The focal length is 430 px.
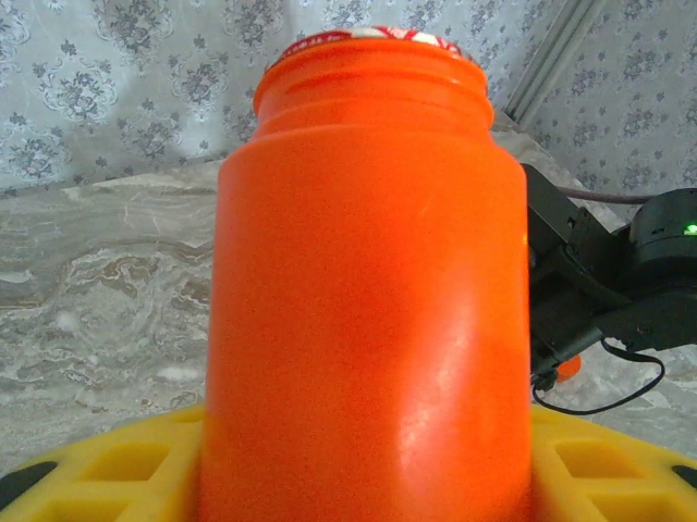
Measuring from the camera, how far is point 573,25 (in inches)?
27.28

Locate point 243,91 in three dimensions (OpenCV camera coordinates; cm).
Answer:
(-13.0, -20.1, 50.3)

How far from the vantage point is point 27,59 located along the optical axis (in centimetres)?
36.7

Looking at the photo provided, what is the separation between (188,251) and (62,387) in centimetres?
16.7

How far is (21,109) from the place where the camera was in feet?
1.292

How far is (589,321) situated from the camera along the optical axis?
0.264 metres

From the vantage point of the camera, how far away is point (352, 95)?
6.0 centimetres

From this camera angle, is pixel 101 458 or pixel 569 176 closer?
pixel 101 458

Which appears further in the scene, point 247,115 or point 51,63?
point 247,115

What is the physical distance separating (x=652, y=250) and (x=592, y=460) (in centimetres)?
19.2

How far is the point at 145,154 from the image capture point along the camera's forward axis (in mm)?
497

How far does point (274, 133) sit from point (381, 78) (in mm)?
17

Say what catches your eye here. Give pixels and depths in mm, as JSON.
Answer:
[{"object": "smooth orange cylindrical bottle", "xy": [365, 306], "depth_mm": 54}]

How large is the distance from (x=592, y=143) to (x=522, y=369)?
81.8cm

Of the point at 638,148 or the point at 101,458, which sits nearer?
the point at 101,458

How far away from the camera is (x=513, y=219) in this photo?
64mm

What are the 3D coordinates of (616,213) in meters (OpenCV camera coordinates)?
(0.421, -0.077, 0.677)

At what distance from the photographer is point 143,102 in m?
0.449
